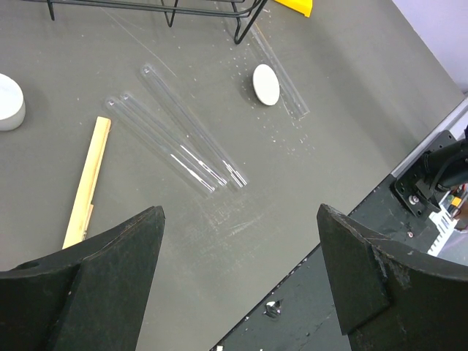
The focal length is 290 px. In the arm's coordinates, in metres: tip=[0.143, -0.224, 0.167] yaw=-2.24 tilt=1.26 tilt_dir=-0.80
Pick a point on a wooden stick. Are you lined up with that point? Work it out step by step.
Wooden stick: at (82, 210)
Spot straight below the gripper: (183, 247)
Gap right in the image ≈ -0.094 m
Gap up in the image ≈ 0.026 m
Image right, in the arm's axes = (cos(yaw), sin(yaw)) = (cos(-2.24), sin(-2.24)) = (-0.620, -0.784)
Image up, in the arm's axes = (-sin(yaw), cos(yaw)) = (0.784, -0.620)
Move = gap right × image right + gap up × image up = -0.094 × (-0.620, -0.784) + 0.026 × (0.784, -0.620) = (0.079, 0.058) m
New position = tip + move = (0.143, -0.224) + (0.079, 0.058) = (0.222, -0.166) m
Length of the move = √(0.079² + 0.058²) = 0.098 m
Lined up (within 0.02 m)? 0.098 ≥ 0.02, so no
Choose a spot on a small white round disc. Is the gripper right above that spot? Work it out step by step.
Small white round disc: at (265, 80)
Spot straight below the gripper: (183, 247)
Gap right in the image ≈ 0.087 m
Gap up in the image ≈ 0.212 m
Image right, in the arm's axes = (cos(yaw), sin(yaw)) = (cos(-2.24), sin(-2.24)) = (-0.620, -0.784)
Image up, in the arm's axes = (-sin(yaw), cos(yaw)) = (0.784, -0.620)
Move = gap right × image right + gap up × image up = 0.087 × (-0.620, -0.784) + 0.212 × (0.784, -0.620) = (0.112, -0.200) m
New position = tip + move = (0.143, -0.224) + (0.112, -0.200) = (0.255, -0.424) m
Length of the move = √(0.112² + (-0.200)²) = 0.229 m
Lined up (within 0.02 m)? 0.229 ≥ 0.02, so no
